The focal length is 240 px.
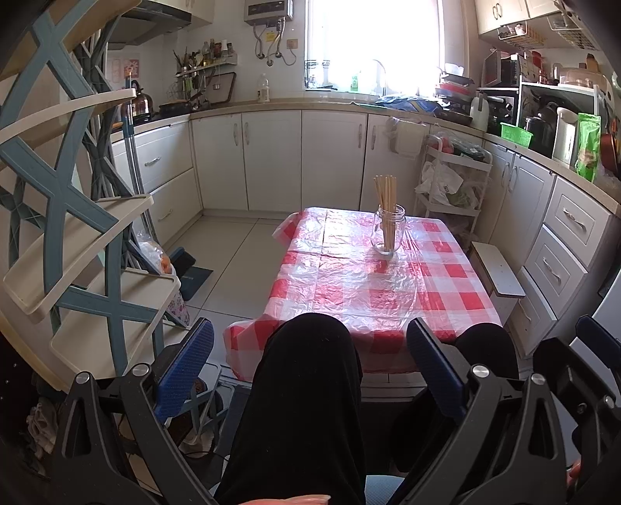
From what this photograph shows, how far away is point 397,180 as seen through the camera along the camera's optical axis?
4.291ft

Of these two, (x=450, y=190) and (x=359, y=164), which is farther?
(x=359, y=164)

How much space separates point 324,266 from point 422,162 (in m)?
1.043

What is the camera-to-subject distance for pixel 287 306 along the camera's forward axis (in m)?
0.443

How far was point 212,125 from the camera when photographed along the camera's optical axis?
1275mm

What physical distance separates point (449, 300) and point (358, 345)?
0.238 m

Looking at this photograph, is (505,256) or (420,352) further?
(505,256)

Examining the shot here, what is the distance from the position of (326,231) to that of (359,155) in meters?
0.818

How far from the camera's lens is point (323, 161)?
1.342 metres

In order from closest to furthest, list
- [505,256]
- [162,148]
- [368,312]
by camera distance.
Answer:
[368,312]
[505,256]
[162,148]

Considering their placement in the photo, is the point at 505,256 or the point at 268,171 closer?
the point at 505,256

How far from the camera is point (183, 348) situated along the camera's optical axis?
83mm

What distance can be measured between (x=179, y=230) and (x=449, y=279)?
150.5 centimetres

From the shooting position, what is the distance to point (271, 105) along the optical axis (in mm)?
1182

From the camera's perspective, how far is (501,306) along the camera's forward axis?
0.732m

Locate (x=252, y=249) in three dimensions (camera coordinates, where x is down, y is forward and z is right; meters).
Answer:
(-0.021, 1.355, -0.323)

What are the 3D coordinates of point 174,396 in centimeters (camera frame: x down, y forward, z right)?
(5.3, 6.6, -5.0)

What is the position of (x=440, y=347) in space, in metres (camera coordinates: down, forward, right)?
(0.039, 0.082, 0.054)

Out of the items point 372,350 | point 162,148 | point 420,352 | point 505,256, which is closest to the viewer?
point 420,352

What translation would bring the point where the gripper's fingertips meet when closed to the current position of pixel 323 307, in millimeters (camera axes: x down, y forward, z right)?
(68, 315, 29)

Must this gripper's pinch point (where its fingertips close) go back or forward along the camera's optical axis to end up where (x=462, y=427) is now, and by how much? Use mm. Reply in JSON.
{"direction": "back", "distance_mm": 88}

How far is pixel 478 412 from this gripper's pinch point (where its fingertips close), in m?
0.100

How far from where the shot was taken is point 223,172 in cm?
146.3

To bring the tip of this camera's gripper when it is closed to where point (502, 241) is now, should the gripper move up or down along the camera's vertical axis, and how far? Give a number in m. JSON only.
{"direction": "up", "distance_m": 0.094}

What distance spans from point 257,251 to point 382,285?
37.38 inches

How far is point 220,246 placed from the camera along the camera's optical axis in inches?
54.08

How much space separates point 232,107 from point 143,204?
1.245 metres
